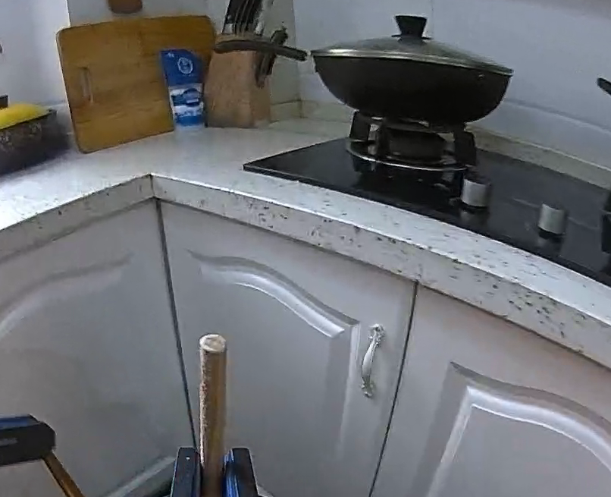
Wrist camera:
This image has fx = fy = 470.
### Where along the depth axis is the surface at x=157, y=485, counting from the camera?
roughly 92.2cm

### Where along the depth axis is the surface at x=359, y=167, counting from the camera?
roughly 68.4cm

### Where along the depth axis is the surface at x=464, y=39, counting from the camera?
roughly 87.5cm

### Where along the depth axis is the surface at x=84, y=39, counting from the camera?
roughly 81.6cm

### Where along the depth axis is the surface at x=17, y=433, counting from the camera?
roughly 16.8cm

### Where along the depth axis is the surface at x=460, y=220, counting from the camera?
roughly 50.6cm

